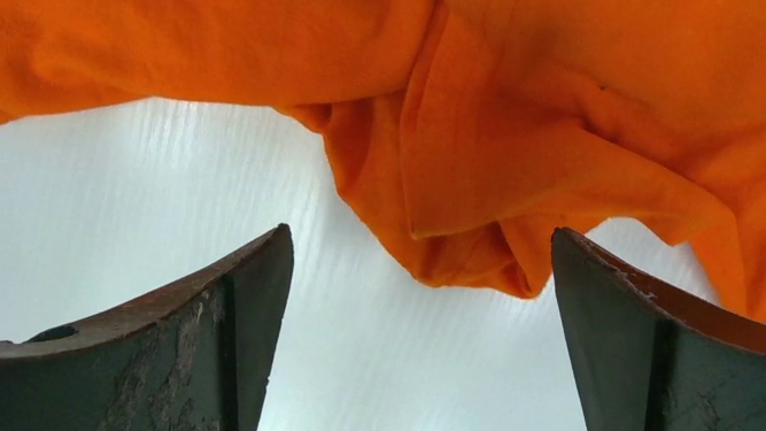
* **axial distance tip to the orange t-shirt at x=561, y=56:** 5 cm.
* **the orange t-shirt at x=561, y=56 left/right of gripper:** Right.
